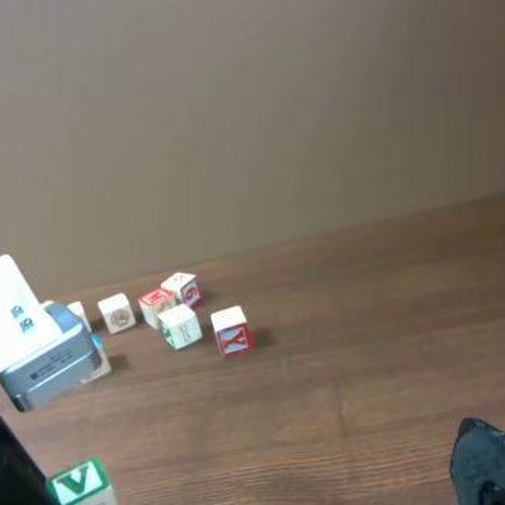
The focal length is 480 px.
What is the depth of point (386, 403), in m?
0.341
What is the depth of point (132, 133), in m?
0.575
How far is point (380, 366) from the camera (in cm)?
37.8
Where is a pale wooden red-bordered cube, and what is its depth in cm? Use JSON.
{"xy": [231, 325], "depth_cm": 43.2}
